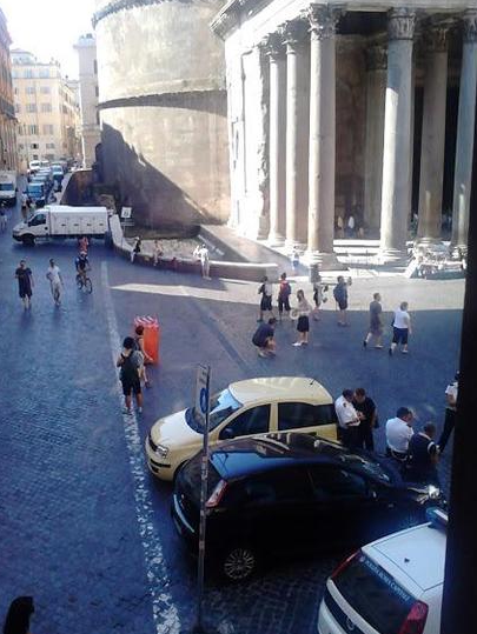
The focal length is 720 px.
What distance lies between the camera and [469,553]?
4171 mm

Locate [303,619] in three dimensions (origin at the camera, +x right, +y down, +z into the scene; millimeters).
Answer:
(652, 3048, 7224)

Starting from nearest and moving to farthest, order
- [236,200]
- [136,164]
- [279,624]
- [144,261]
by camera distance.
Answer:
[279,624] → [144,261] → [236,200] → [136,164]

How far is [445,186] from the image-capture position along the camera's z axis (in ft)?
124

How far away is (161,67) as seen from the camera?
43307mm

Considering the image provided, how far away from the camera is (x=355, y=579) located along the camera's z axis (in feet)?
20.7

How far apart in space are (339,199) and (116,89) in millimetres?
20425

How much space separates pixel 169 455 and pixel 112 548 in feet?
5.49

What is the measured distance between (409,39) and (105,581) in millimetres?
21773

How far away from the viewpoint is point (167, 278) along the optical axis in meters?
26.5

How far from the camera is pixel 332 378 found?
1479 centimetres

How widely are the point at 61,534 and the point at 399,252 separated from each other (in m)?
20.2

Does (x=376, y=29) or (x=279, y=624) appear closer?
(x=279, y=624)

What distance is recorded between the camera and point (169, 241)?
144 ft

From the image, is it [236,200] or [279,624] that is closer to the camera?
[279,624]

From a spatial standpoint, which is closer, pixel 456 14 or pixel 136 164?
pixel 456 14

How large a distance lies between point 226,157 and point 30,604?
1564 inches

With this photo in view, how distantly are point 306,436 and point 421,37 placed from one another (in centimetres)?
2287

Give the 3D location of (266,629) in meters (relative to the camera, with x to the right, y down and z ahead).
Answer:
(0.28, 3.08, 7.06)

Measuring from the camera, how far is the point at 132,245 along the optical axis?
1297 inches

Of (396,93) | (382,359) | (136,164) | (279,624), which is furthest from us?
(136,164)

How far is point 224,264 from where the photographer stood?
1039 inches

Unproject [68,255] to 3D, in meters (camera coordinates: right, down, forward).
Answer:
(-7.54, -2.72, 31.70)
